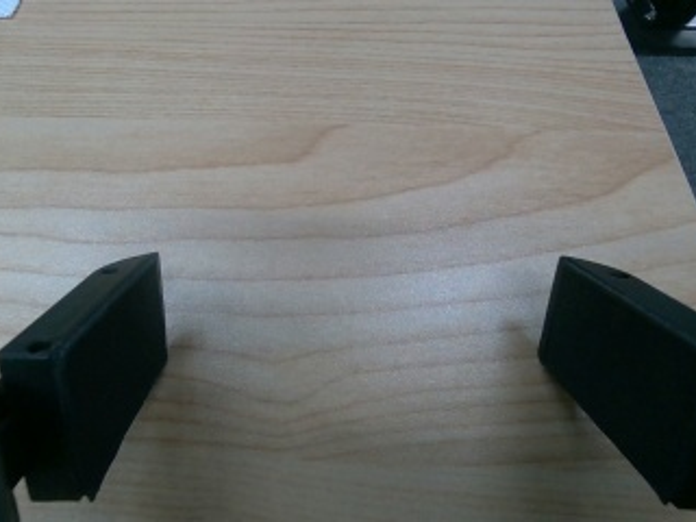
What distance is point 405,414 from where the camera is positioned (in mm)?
134

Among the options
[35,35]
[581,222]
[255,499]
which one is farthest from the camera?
[35,35]

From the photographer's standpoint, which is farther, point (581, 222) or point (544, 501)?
point (581, 222)

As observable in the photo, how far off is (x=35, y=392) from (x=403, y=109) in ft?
0.53

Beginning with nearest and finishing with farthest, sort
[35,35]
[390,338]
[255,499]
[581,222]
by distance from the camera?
1. [255,499]
2. [390,338]
3. [581,222]
4. [35,35]

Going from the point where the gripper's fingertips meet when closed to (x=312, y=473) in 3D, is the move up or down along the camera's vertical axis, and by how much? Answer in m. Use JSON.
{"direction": "down", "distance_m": 0.050}

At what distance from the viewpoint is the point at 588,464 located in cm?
13.3

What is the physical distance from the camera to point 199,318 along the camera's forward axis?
0.14 meters

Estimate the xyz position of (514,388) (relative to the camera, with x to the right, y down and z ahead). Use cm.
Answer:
(4.7, 3.7, 14.0)

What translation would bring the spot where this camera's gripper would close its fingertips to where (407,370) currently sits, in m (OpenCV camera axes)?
(0.018, 0.026, 0.027)

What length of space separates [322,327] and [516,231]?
0.243 feet

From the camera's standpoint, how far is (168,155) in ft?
0.55

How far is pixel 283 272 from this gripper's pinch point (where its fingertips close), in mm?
43

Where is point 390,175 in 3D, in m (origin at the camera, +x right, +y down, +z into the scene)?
(0.015, -0.031, 0.172)

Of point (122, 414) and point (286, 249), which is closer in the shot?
point (122, 414)

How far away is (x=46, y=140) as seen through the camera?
0.551 ft

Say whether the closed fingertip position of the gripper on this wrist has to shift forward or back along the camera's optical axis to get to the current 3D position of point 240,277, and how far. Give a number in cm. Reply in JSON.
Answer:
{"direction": "forward", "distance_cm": 3.6}

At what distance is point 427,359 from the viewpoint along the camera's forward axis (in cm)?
14.2

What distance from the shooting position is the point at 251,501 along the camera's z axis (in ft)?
0.40

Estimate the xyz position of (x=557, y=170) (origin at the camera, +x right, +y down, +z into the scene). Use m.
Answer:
(0.076, -0.033, 0.178)

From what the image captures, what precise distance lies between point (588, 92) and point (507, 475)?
0.15m

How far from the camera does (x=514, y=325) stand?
0.490 ft

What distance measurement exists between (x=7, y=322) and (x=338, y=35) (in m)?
0.17

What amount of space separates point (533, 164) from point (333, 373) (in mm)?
107

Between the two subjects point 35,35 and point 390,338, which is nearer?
point 390,338

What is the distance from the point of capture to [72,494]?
66 mm

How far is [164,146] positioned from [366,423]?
12.0 cm
